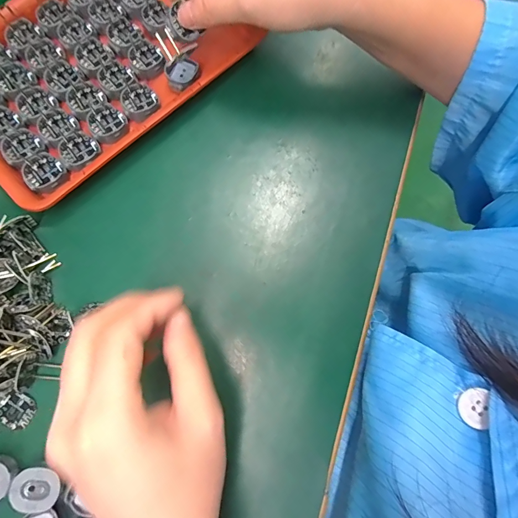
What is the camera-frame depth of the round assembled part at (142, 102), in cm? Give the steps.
Opposite edges: (124, 112), (153, 90)
Physical span across the view ≈ 2.9 cm
Span in pixels = √((153 − 124)² + (112 − 90)²) = 36 px
Focal length ≈ 350 px
Depth = focal length × physical span / span in pixels = 350 × 2.9 / 36 = 28.2 cm
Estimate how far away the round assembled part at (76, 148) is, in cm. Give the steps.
Opposite edges: (64, 165), (96, 140)
Physical span across the view ≈ 3.1 cm
Span in pixels = √((96 − 64)² + (165 − 140)²) = 41 px
Depth = focal length × physical span / span in pixels = 350 × 3.1 / 41 = 26.5 cm
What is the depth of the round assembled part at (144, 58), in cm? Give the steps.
Opposite edges: (135, 44), (157, 75)
Physical span across the view ≈ 3.1 cm
Span in pixels = √((157 − 135)² + (75 − 44)²) = 38 px
Depth = focal length × physical span / span in pixels = 350 × 3.1 / 38 = 28.6 cm
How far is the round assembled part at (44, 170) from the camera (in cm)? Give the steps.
Opposite edges: (27, 186), (60, 161)
Physical span across the view ≈ 3.1 cm
Span in pixels = √((60 − 27)² + (186 − 161)²) = 41 px
Depth = focal length × physical span / span in pixels = 350 × 3.1 / 41 = 26.5 cm
